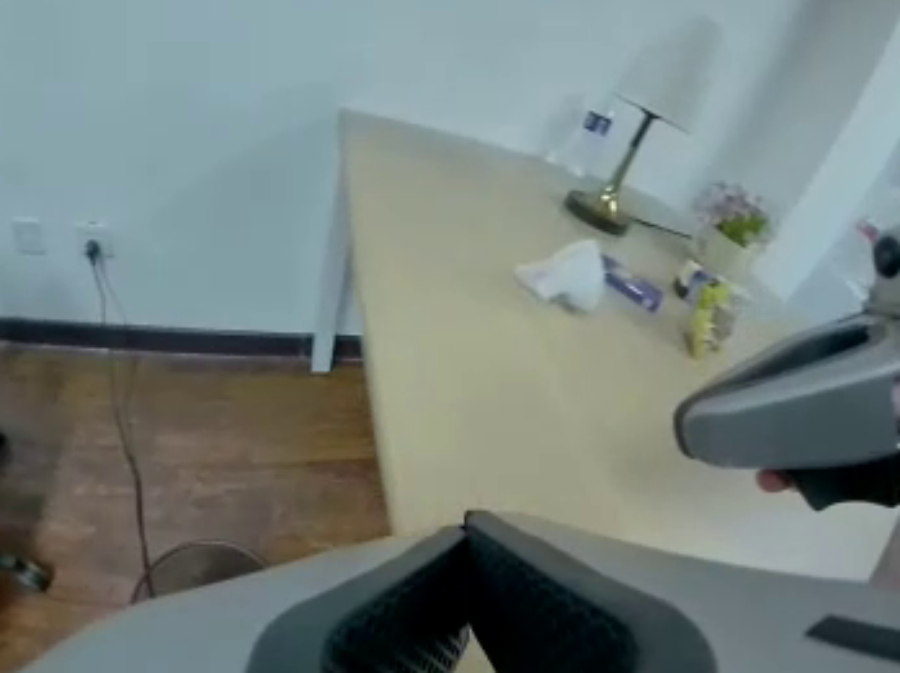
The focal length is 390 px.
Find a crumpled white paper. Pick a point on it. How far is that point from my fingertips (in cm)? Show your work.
Where the fingertips would meet: pixel (488, 505), depth ≈ 11.0 cm
Crumpled white paper: pixel (566, 274), depth ≈ 34.4 cm
Ahead = object depth - fingertip depth = 34.4 - 11.0 = 23.4 cm
Right of the fingertips ≈ 8.7 cm
Down from the fingertips ≈ -10.2 cm
Total distance = √(ahead² + right² + down²) = √(23.4² + 8.7² + (-10.2)²) = 27.0 cm
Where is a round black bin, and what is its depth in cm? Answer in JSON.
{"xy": [202, 571], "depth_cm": 63.7}
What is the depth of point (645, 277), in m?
0.537
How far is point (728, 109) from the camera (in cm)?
96.2
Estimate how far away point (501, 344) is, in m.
0.300
